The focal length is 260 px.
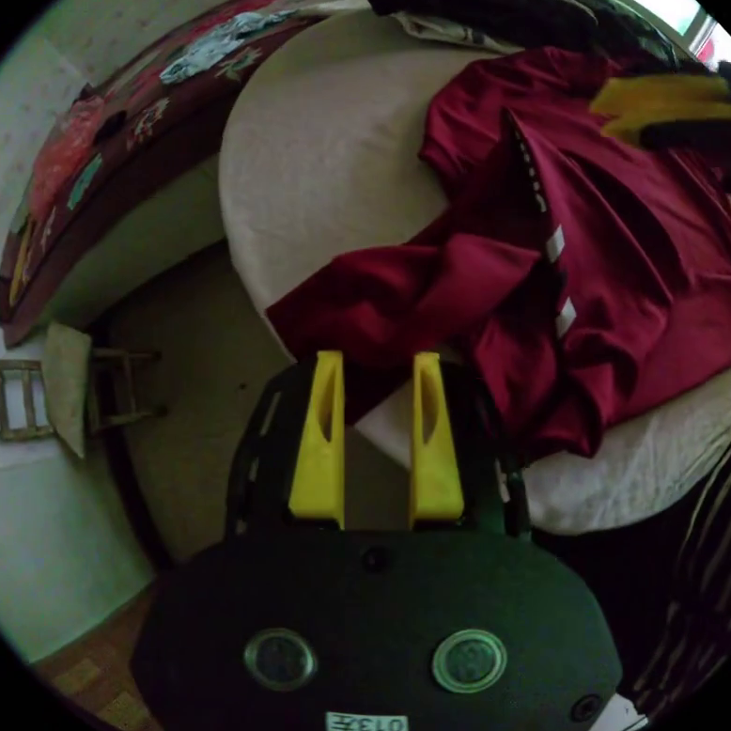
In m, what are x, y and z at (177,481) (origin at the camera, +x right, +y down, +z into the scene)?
(-1.120, 0.692, 1.255)

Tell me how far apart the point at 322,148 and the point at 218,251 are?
1261 mm

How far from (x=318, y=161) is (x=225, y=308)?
117.0 centimetres

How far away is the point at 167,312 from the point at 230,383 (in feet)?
1.974

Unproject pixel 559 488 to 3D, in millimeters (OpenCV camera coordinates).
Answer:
(184, 121, 196)

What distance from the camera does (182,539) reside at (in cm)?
125.7

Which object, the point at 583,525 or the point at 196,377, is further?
the point at 196,377

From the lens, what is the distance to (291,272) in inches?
9.11

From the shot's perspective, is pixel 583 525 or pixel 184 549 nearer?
pixel 583 525

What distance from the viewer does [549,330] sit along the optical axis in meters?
0.194

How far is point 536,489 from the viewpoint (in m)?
0.200

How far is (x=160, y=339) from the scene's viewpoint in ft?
4.104

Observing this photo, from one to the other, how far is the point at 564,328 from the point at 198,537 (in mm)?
1937

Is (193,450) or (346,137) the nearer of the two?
(346,137)

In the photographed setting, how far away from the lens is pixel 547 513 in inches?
7.78

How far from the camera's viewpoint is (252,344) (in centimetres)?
119.1

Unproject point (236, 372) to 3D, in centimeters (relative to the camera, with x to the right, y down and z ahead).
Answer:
(-62.8, 3.8, 120.0)

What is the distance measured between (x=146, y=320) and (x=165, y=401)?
505 millimetres

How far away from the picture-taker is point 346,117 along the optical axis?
0.744ft

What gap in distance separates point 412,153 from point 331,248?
0.454 feet

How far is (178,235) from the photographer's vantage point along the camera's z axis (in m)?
0.831
